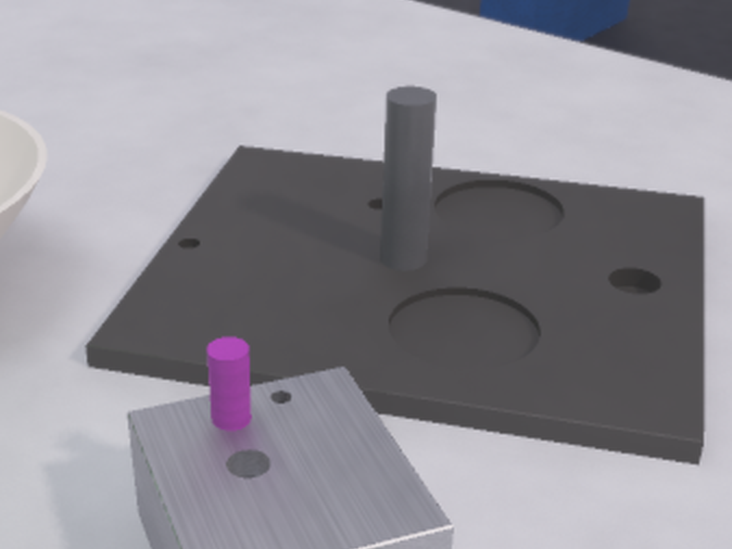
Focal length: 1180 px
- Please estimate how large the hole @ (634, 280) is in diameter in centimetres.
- ~1.9 centimetres
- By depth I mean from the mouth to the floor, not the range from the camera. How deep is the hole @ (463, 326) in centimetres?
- ~0.3 centimetres
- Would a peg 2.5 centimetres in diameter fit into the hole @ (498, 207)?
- yes
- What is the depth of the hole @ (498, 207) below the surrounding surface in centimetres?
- ~0.4 centimetres
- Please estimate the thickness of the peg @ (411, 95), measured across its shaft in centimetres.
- ~1.8 centimetres
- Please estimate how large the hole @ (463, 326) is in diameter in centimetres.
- ~5.3 centimetres
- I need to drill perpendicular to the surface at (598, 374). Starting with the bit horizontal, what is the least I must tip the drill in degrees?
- ~90 degrees
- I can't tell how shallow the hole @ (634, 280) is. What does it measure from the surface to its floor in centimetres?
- ~0.8 centimetres
